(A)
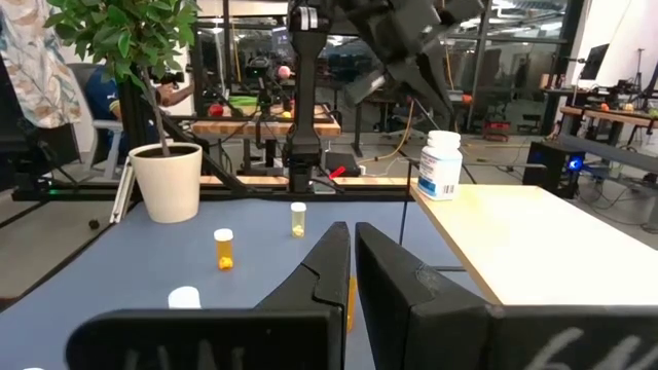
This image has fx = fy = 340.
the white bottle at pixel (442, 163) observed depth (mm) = 413
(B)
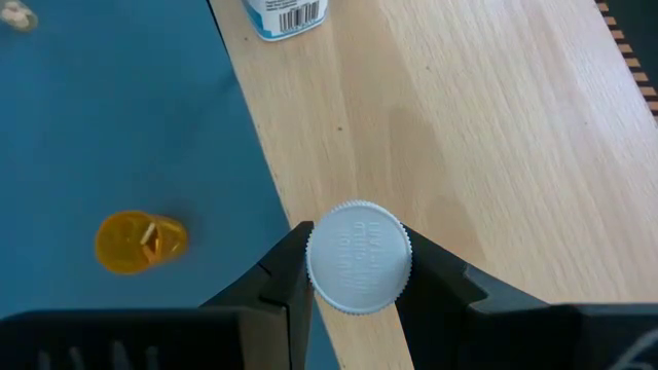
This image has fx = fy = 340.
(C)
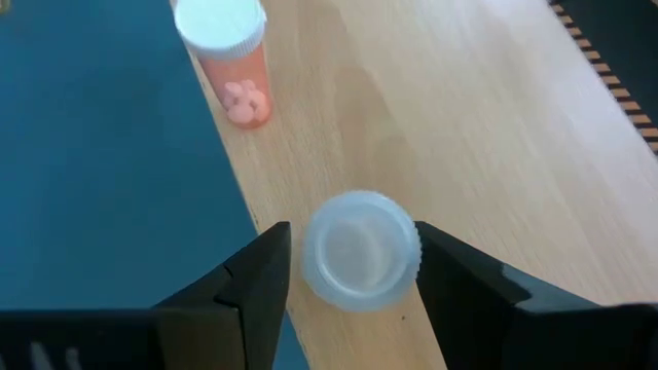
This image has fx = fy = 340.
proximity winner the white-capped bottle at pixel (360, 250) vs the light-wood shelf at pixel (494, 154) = white-capped bottle
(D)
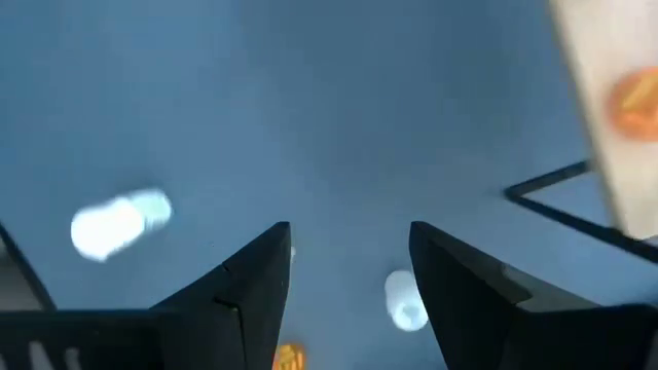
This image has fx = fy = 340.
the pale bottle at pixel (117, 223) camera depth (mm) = 278
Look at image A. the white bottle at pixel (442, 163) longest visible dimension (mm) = 87
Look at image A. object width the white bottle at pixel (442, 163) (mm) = 53
